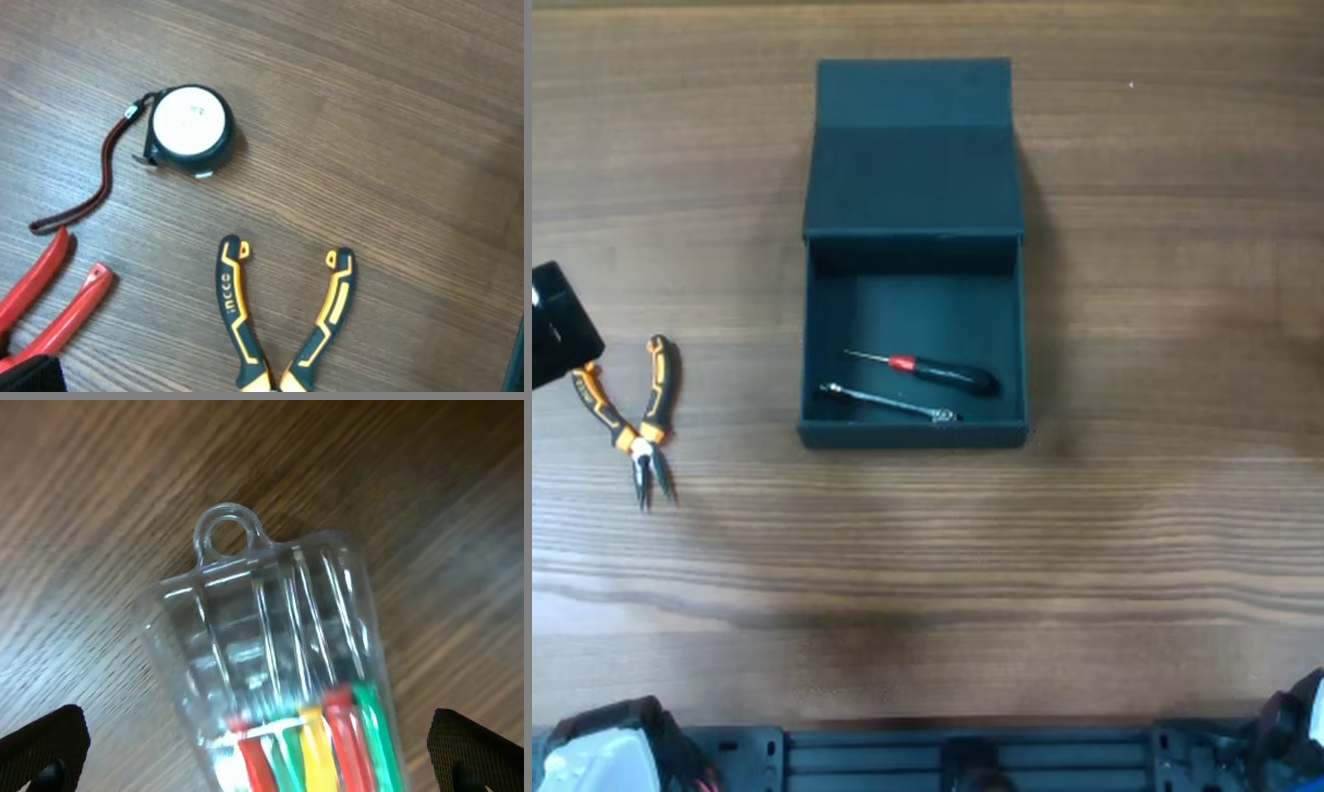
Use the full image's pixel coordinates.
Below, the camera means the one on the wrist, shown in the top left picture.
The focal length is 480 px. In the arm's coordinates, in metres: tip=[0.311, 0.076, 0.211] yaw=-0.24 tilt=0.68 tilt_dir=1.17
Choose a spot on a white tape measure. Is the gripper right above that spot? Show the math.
White tape measure: at (189, 126)
Where the gripper would land: (247, 334)
Error right in the picture ≈ -0.041 m
Error up in the picture ≈ 0.126 m
Picture right, in the arm's axes = (cos(yaw), sin(yaw)) = (cos(-0.24), sin(-0.24)) = (0.971, -0.238)
Picture up, in the arm's axes = (-sin(yaw), cos(yaw)) = (0.238, 0.971)
Move = error right × picture right + error up × picture up = -0.041 × (0.971, -0.238) + 0.126 × (0.238, 0.971) = (-0.010, 0.132) m
New position = tip + move = (0.311, 0.076) + (-0.010, 0.132) = (0.301, 0.208) m
Distance to move = √((-0.010)² + 0.132²) = 0.132 m
Lined up (within 0.02 m)? 0.132 ≥ 0.02, so no
